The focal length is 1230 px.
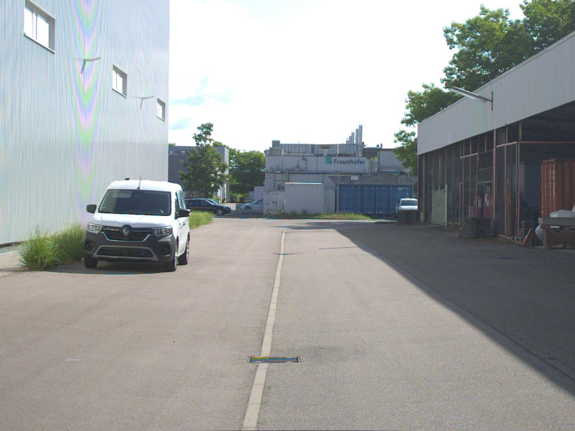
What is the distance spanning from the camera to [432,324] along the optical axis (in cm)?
1473

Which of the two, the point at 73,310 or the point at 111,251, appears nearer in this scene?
the point at 73,310

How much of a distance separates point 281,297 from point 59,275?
15.8 feet

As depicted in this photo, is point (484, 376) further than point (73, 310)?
No

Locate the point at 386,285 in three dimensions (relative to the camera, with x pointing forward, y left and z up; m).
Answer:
(21.39, -1.72, -1.21)

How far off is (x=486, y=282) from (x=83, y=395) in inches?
510

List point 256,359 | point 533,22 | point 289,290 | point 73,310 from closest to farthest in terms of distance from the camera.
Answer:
point 256,359
point 73,310
point 289,290
point 533,22

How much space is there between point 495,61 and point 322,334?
61085mm

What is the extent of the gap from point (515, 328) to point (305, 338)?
7.81ft

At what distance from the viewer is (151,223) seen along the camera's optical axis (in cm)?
2382

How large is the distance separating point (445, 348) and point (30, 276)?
426 inches

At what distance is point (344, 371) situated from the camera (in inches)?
440

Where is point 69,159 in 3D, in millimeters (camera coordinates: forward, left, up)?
(37421, 6618, 1681)

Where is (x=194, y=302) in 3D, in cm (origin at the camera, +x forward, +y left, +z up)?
(1792, 134, -125)

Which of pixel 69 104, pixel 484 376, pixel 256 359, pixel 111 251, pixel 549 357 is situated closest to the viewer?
pixel 484 376

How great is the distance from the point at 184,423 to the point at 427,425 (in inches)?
66.0

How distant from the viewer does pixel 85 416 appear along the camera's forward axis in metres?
8.56

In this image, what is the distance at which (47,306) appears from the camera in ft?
53.4

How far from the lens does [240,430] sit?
8.38 metres

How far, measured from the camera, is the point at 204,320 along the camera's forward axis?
1550cm

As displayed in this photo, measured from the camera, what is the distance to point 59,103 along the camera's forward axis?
35865 millimetres

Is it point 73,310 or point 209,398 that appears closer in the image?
point 209,398

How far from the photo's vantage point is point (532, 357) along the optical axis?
454 inches
